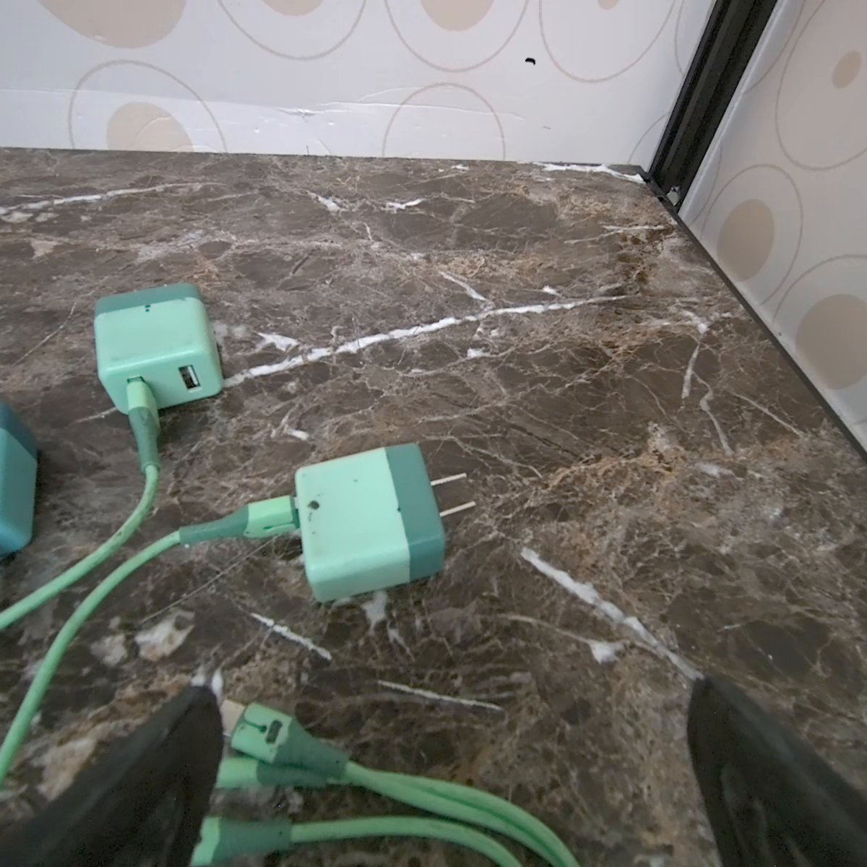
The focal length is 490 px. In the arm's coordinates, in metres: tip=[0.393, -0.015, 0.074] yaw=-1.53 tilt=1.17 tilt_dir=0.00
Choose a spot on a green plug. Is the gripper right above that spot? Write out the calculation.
Green plug: pixel (364, 526)
Spot straight below the gripper: (431, 762)
Error right in the image ~ -0.025 m
Error up in the image ~ 0.057 m
Image right, in the arm's axes = (cos(yaw), sin(yaw)) = (cos(-1.53), sin(-1.53)) = (0.041, -0.999)
Image up, in the arm's axes = (-sin(yaw), cos(yaw)) = (0.999, 0.041)
Move = error right * image right + error up * image up = -0.025 * (0.041, -0.999) + 0.057 * (0.999, 0.041) = (0.056, 0.027) m
Goal = tip + move = (0.393, -0.015) + (0.056, 0.027) = (0.449, 0.012) m
Distance to move = sqrt(0.056**2 + 0.027**2) = 0.062 m
Lined up (within 0.02 m)? 0.062 >= 0.02, so no
